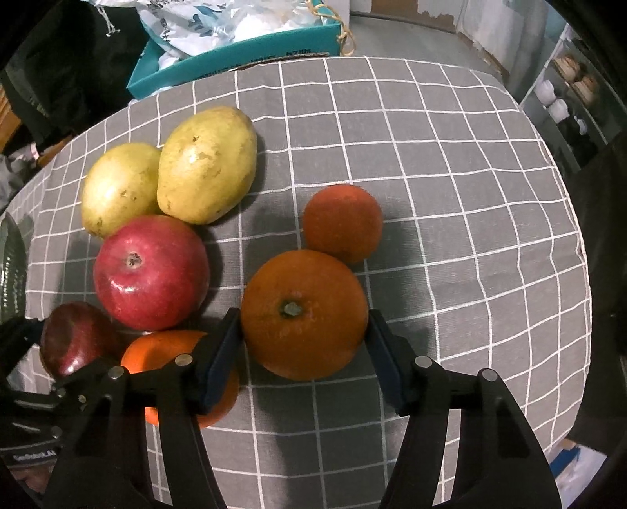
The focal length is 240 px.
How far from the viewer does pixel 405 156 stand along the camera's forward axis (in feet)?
0.527

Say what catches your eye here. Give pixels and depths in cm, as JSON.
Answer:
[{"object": "bright red apple", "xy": [151, 272], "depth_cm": 10.0}, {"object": "large orange", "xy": [304, 313], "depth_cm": 9.1}, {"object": "teal box", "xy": [235, 51], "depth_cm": 24.7}]

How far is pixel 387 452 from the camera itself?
108mm

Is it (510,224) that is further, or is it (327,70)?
(327,70)

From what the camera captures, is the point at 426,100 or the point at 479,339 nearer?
the point at 479,339

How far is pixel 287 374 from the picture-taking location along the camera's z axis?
0.099 meters

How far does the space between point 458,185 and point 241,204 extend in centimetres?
16.2

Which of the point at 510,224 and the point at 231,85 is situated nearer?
the point at 510,224

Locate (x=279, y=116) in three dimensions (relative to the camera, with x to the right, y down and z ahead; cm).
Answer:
(-1.9, -11.0, 17.1)

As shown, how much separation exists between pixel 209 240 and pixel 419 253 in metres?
0.143

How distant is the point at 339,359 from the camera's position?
9.6 cm

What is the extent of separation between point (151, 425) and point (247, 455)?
7.8 cm

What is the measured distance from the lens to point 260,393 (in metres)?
0.130

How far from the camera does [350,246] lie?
0.119 meters

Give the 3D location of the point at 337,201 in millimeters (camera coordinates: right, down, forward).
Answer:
(17, -27, 120)

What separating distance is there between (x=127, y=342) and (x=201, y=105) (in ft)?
0.677

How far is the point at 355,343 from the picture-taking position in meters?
0.098

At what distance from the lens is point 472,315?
12.6cm
